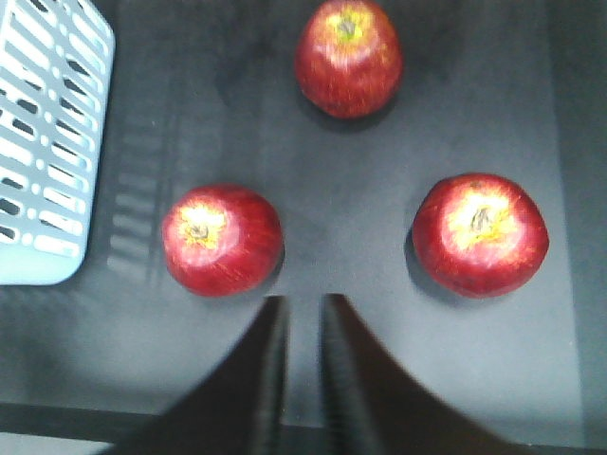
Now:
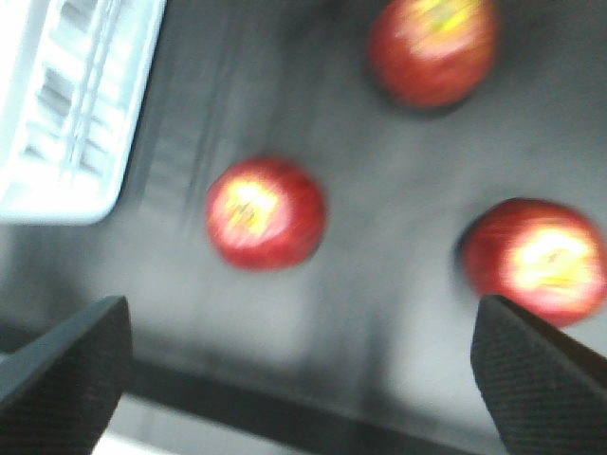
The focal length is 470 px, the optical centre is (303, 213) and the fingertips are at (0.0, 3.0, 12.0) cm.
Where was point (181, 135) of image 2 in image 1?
[139, 186]
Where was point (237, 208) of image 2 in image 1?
[191, 228]
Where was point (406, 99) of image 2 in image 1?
[335, 108]
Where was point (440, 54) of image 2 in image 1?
[354, 60]
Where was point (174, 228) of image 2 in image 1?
[143, 275]
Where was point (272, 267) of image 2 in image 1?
[236, 286]
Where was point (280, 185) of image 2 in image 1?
[225, 203]
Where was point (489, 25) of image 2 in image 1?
[390, 29]
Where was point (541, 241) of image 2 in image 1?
[466, 203]
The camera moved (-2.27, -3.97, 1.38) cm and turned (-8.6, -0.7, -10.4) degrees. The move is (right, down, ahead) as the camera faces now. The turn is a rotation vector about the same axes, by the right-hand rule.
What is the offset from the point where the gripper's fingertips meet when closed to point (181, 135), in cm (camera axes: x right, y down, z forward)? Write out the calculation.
In image 1: (139, 186)
Lens distortion: small
Without the rotation = (139, 186) rotated by (8.6, 0.7, 10.4) degrees = (156, 85)
Disparity in y = 85 − 135 = -50 px
Pixels from centre = 85 − 213 = -128 px
Depth = (focal length × move down − pixels from centre × move ahead) / disparity = (470 × (-3.97) − (-128) × 1.38) / (-50) = (-1865.9 − (-176.64)) / (-50) = -1689.26 / (-50) = 33.8 cm
Right of the camera = (x − centre x) × depth / focal length = (181 − 303) × 33.8 / 470 = -8.8 cm
Down from the camera = (y − centre y) × depth / focal length = (135 − 213) × 33.8 / 470 = -5.6 cm
Offset = (right, down, depth) − fingertips = (-8.8, -5.6, 33.8) − (0.0, 3.0, 12.0) = (-8.8, -8.6, 21.8) cm
Between the fingers? no
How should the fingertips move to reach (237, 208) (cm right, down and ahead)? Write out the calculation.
In image 1: (191, 228)
Lens distortion: small
Without the rotation = (191, 228) rotated by (8.6, 0.7, 10.4) degrees = (202, 137)
Disparity in y = 137 − 208 = -71 px
Pixels from centre = 137 − 213 = -76 px
Depth = (focal length × move down − pixels from centre × move ahead) / disparity = (470 × (-3.97) − (-76) × 1.38) / (-71) = (-1865.9 − (-104.88)) / (-71) = -1761.02 / (-71) = 24.8 cm
Right of the camera = (x − centre x) × depth / focal length = (237 − 303) × 24.8 / 470 = -3.5 cm
Down from the camera = (y − centre y) × depth / focal length = (208 − 213) × 24.8 / 470 = -0.3 cm
Offset = (right, down, depth) − fingertips = (-3.5, -0.3, 24.8) − (0.0, 3.0, 12.0) = (-3.5, -3.3, 12.8) cm
Between the fingers? no
